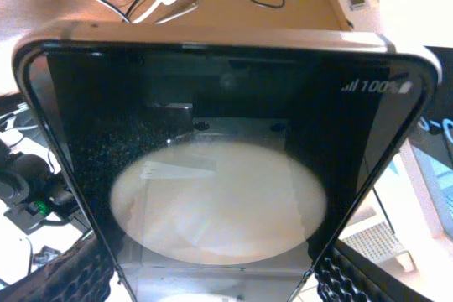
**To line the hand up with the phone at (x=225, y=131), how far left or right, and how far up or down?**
0.2 cm right / 4.8 cm up

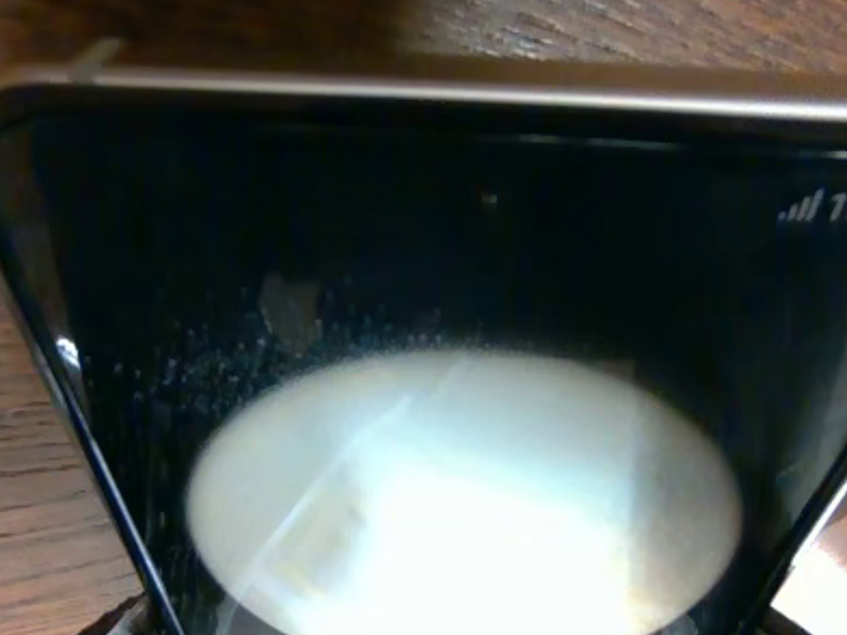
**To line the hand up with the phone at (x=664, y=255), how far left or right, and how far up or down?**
1.7 cm right / 5.6 cm up

